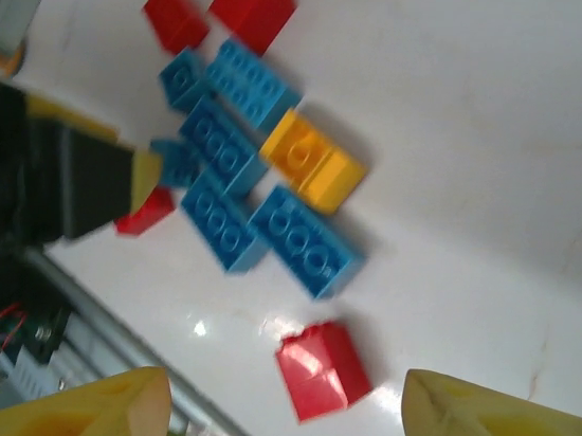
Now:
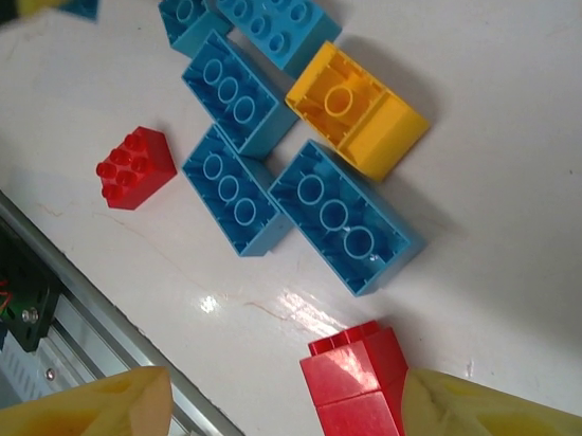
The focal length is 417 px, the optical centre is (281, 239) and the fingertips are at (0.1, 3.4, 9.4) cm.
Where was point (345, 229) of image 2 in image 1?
[305, 251]
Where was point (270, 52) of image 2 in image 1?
[247, 115]
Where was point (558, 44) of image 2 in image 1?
[451, 116]
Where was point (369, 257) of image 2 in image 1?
[323, 272]
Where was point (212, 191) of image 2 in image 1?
[203, 223]
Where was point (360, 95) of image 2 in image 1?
[315, 149]
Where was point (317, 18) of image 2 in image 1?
[282, 91]
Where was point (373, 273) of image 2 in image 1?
[326, 283]
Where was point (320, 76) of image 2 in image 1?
[285, 135]
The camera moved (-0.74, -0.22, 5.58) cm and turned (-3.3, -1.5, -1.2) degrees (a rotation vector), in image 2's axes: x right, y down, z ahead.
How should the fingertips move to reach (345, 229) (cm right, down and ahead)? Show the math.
Match in image 1: (305, 251)
Lens distortion: small
Corrected for the turn = (305, 251) rotated by (3.3, 1.5, 1.2) degrees = (316, 228)
Parallax in x = 316 − 345 = -29 px
Pixels from centre = 316 − 281 = 35 px
Depth = (focal length × move right − pixels from centre × move ahead) ÷ parallax = (417 × (-0.74) − 35 × 5.58) ÷ (-29) = (-308.58 − 195.3) ÷ (-29) = -503.88 ÷ (-29) = 17.4 cm
Right of the camera = (x − centre x) × depth ÷ focal length = (345 − 281) × 17.4 ÷ 417 = 2.7 cm
Down from the camera = (y − centre y) × depth ÷ focal length = (229 − 239) × 17.4 ÷ 417 = -0.4 cm
From the fingertips = (right, down, depth) − fingertips = (2.7, -0.4, 17.4) − (0.1, 3.4, 9.4) = (2.6, -3.8, 8.0) cm
Would the fingertips close on that exact spot? no
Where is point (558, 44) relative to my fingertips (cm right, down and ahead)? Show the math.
Match in image 1: (451, 116)
Lens distortion: small
Corrected for the turn = (451, 116) rotated by (3.3, 1.5, 1.2) degrees = (470, 92)
Parallax in x = 470 − 558 = -88 px
Pixels from centre = 470 − 281 = 189 px
Depth = (focal length × move right − pixels from centre × move ahead) ÷ parallax = (417 × (-0.74) − 189 × 5.58) ÷ (-88) = (-308.58 − 1054.62) ÷ (-88) = -1363.2 ÷ (-88) = 15.5 cm
Right of the camera = (x − centre x) × depth ÷ focal length = (558 − 281) × 15.5 ÷ 417 = 10.3 cm
Down from the camera = (y − centre y) × depth ÷ focal length = (44 − 239) × 15.5 ÷ 417 = -7.2 cm
From the fingertips = (right, down, depth) − fingertips = (10.3, -7.2, 15.5) − (0.1, 3.4, 9.4) = (10.2, -10.6, 6.1) cm
Would the fingertips close on that exact spot? no
